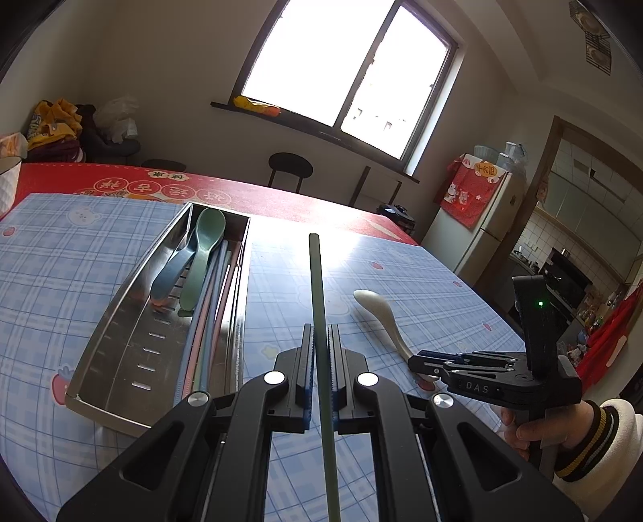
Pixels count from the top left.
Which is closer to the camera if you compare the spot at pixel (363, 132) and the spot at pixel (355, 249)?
The spot at pixel (355, 249)
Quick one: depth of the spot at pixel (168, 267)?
~19.3 cm
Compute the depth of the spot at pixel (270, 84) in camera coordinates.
~110.5 cm
